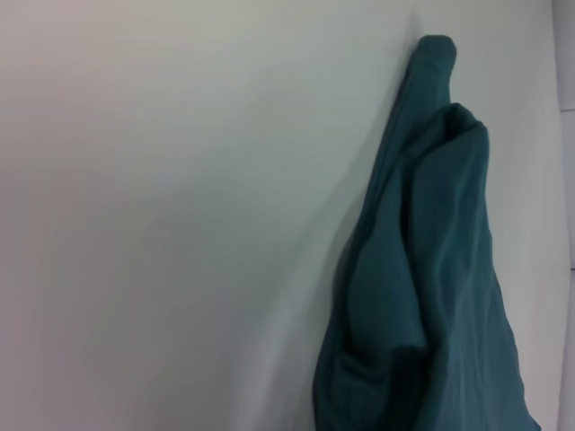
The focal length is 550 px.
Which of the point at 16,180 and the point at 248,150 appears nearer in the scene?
the point at 16,180

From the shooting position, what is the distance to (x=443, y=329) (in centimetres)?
19.5

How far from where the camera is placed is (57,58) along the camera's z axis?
0.10 metres

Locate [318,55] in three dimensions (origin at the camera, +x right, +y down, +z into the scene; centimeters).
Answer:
(1.2, -5.5, 18.4)

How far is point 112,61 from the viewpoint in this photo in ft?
0.36

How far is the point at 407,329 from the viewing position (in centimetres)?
18.6

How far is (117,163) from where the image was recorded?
11.0 cm

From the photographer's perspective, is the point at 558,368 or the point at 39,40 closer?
the point at 39,40

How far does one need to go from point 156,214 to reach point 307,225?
0.07 m

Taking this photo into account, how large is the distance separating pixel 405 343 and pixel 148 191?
10.7 cm

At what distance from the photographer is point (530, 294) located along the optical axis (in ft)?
2.01

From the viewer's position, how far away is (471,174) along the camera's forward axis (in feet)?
0.76

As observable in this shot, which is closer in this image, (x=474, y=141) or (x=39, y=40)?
(x=39, y=40)

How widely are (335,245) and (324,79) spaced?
5.8cm

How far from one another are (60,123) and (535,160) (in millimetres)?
647

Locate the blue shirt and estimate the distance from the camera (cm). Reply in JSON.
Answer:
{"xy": [431, 269], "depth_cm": 20.3}

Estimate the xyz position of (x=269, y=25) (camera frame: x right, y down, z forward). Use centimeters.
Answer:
(-0.3, -5.6, 15.8)

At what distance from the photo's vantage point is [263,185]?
156mm
